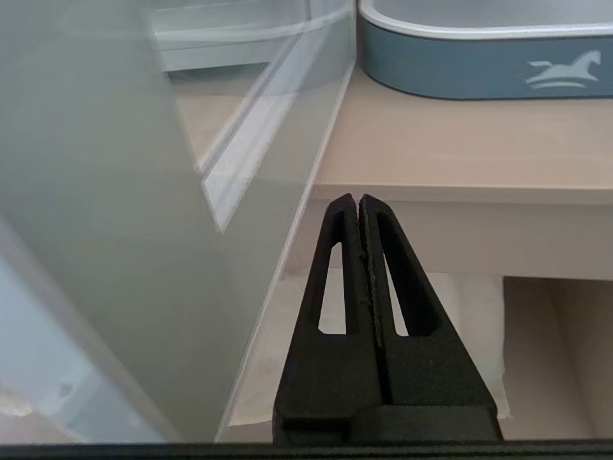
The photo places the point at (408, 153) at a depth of 30.8cm.
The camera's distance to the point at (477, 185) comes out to 27.5cm.
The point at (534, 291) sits 76.3cm from the camera.
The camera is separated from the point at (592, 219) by 28.1cm.
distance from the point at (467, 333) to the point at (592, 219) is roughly 30.1cm
